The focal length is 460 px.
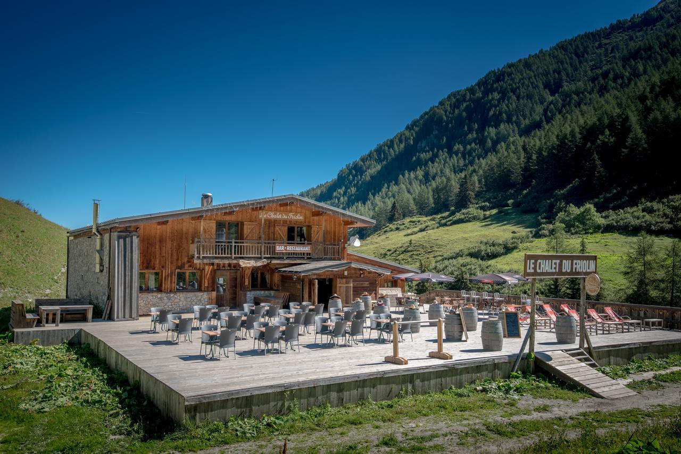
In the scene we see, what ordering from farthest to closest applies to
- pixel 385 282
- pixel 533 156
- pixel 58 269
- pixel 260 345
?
pixel 533 156, pixel 58 269, pixel 385 282, pixel 260 345

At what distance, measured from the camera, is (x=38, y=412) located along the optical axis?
9266 mm

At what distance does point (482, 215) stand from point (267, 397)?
67.6 m

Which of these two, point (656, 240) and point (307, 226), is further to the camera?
point (656, 240)

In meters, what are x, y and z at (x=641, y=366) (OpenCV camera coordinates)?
(9.00, 4.17, 13.81)

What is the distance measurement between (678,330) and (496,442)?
1383 cm

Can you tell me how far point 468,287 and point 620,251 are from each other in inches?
602

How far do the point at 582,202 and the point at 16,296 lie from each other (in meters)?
58.8

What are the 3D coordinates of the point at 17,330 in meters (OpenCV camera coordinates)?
(-10.38, 3.33, 14.88)

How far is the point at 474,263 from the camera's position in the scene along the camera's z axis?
40.3m

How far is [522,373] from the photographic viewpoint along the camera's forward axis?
39.2 ft

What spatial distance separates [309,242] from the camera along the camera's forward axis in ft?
81.8

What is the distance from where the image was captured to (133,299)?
18594mm

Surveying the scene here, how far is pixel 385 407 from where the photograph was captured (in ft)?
31.1

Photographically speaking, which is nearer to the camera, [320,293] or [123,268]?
[123,268]

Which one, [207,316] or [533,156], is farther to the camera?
[533,156]

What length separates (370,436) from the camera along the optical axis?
26.1 feet

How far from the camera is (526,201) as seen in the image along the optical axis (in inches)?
2714

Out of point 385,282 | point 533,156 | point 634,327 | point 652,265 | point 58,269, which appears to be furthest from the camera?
point 533,156

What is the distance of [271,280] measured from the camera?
949 inches

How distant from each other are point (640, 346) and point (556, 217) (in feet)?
141

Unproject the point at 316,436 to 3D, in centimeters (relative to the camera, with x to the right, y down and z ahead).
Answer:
(-41, 359, 791)

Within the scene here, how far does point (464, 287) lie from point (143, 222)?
2073 centimetres
